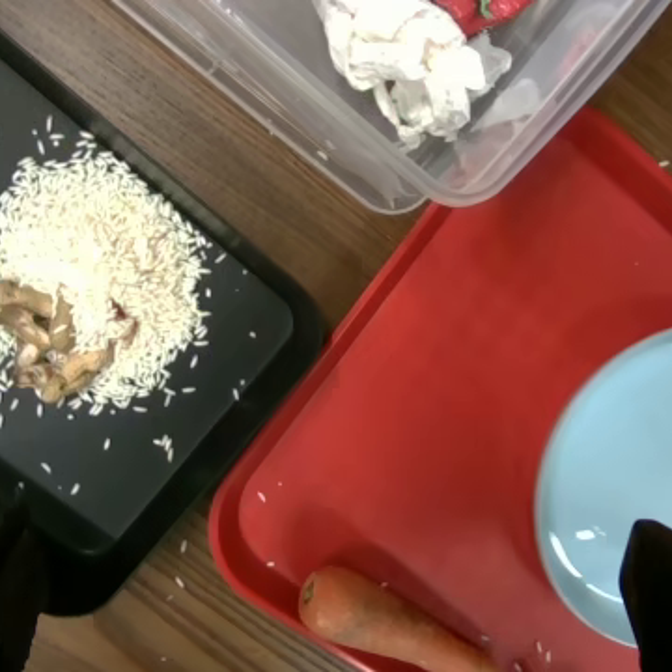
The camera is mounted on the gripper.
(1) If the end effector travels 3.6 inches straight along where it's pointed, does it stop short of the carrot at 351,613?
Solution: Yes
